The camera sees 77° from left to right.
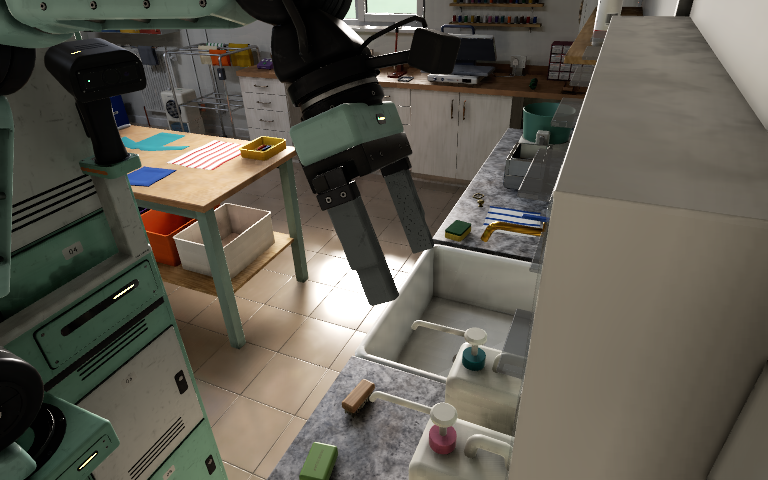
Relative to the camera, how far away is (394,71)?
417.1 cm

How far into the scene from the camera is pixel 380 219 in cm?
369.0

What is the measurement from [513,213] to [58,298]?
1.549 metres

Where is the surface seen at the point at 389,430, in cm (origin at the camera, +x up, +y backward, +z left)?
(-41.8, -106.1, -1.2)

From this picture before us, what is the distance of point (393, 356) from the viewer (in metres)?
1.527

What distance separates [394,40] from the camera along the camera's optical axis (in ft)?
13.896

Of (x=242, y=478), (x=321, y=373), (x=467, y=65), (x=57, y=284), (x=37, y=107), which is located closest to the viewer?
(x=37, y=107)

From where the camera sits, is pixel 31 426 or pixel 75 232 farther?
pixel 75 232

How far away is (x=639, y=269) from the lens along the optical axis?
0.626 feet

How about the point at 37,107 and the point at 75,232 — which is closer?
the point at 37,107

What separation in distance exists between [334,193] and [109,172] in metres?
0.565

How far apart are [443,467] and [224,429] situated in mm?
1640

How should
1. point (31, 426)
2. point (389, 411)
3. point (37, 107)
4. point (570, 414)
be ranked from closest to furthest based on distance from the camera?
point (570, 414) → point (31, 426) → point (37, 107) → point (389, 411)

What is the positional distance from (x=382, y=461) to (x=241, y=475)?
1175 millimetres

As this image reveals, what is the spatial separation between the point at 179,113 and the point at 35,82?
4535 millimetres

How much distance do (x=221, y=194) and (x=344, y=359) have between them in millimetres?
1004

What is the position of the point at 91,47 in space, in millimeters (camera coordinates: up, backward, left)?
(251, -629, 381)

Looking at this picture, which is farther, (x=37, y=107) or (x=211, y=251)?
(x=211, y=251)

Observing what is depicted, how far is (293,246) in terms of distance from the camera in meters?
2.892

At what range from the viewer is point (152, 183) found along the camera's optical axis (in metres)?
2.258

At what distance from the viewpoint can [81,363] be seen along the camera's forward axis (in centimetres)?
78.2

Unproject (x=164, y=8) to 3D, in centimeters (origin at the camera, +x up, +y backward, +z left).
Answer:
(16.6, -34.7, 15.8)

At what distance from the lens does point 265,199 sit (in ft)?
13.314
